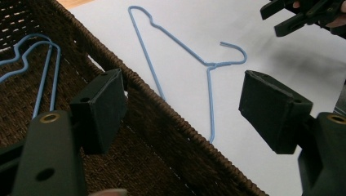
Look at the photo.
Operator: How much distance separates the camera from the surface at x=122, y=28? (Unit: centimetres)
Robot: ~34.5 centimetres
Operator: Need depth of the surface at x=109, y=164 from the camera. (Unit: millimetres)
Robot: ~209 millimetres
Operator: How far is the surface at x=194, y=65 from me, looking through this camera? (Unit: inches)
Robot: ~12.7 inches
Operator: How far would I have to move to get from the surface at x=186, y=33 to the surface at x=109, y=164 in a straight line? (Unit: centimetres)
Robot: ~28.3 centimetres
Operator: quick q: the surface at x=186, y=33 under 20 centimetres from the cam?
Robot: no
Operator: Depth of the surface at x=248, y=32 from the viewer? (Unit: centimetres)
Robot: ~40.5 centimetres
